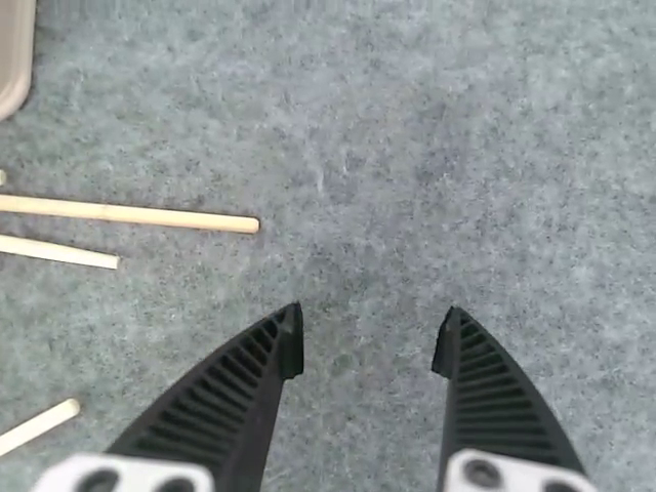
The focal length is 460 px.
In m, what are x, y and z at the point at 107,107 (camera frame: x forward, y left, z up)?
(0.175, 0.081, 0.050)

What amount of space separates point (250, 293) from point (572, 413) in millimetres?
122

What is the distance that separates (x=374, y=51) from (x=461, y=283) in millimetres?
100

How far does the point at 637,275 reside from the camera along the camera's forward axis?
7.10 inches

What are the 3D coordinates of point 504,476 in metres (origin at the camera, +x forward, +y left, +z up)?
(0.072, -0.028, -0.036)

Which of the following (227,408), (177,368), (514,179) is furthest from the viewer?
(514,179)

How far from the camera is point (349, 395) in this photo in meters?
0.159

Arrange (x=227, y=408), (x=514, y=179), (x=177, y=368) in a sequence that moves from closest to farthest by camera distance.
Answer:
1. (x=227, y=408)
2. (x=177, y=368)
3. (x=514, y=179)

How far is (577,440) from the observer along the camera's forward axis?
0.164m

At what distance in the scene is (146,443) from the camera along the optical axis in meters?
0.081

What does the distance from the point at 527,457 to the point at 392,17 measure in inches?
6.90

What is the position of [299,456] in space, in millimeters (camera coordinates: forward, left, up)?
(154, 8, -71)

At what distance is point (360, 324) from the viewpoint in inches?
6.49

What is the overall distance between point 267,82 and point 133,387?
0.121 meters

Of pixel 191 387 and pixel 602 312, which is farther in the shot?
pixel 602 312

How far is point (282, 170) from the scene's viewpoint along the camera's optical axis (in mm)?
175

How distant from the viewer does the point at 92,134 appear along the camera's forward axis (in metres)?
0.172

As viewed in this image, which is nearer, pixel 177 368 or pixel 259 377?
pixel 259 377

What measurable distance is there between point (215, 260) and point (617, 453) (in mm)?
158

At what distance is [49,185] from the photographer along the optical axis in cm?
16.7

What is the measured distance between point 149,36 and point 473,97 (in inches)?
5.15

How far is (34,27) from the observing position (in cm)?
17.9

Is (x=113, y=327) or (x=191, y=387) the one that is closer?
(x=191, y=387)
